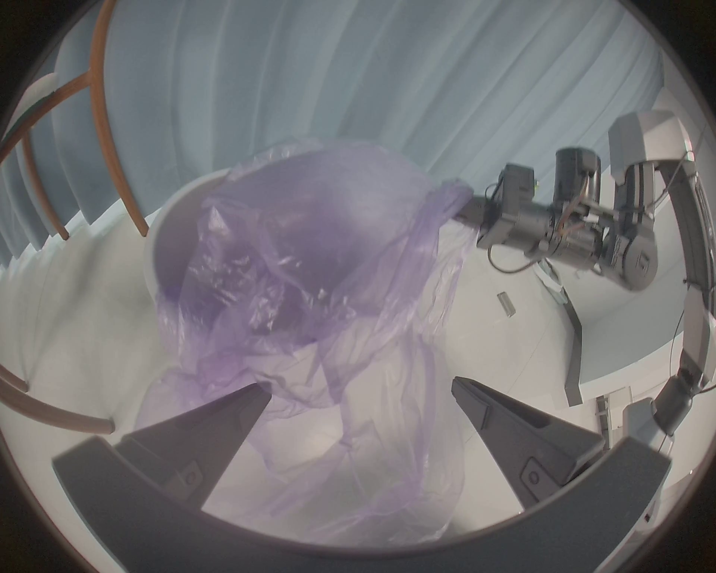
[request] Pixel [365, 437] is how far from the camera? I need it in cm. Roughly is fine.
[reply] Looks like 29 cm.
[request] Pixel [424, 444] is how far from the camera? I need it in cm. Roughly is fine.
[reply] Looks like 31 cm.
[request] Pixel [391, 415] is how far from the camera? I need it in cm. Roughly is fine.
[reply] Looks like 32 cm.
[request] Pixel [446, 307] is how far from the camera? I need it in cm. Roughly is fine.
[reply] Looks like 54 cm.
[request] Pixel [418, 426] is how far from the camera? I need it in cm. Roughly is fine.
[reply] Looks like 33 cm.
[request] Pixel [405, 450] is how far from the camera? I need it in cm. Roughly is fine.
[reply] Looks like 30 cm.
